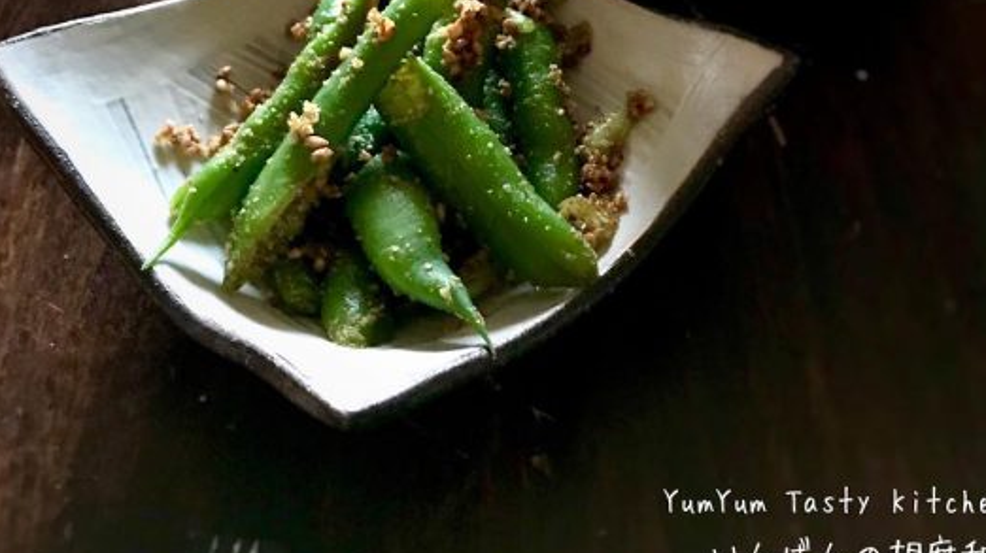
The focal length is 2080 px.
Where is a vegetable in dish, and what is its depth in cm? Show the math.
Location: (410, 142)
Endpoints: (225, 282), (580, 29)
Apparent span = √((580 − 225)² + (282 − 29)²) = 436 px
Physical span ≈ 7.5 cm
Depth = focal length × physical span ÷ apparent span = 2080 × 7.5 ÷ 436 = 35.8 cm
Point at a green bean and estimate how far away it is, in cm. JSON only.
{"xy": [331, 123], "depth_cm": 35.6}
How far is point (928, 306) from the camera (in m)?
0.371
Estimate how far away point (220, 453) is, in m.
0.344
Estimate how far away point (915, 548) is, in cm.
34.0
